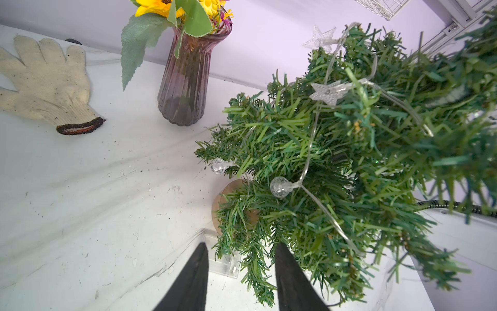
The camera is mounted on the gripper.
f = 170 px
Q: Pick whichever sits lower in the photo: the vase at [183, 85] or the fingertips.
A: The fingertips.
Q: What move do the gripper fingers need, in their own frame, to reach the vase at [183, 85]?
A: Left: 11.0 centimeters, then up: 4.7 centimeters, then forward: 27.0 centimeters.
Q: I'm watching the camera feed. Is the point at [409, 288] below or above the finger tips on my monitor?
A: Below.
